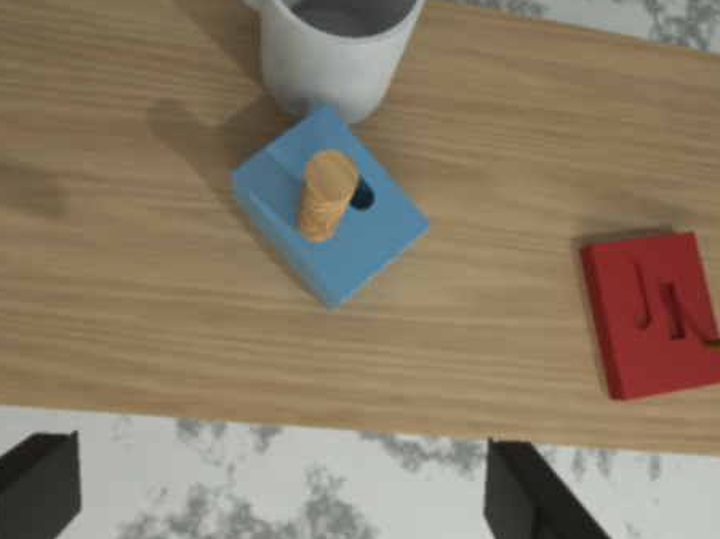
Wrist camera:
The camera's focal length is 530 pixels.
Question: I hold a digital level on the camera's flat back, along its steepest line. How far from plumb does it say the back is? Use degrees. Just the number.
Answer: 75

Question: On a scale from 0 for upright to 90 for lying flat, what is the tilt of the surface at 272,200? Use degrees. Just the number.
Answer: 90

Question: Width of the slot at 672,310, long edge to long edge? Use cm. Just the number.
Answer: 1.0

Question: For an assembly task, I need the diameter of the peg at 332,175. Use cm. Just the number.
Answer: 2.0

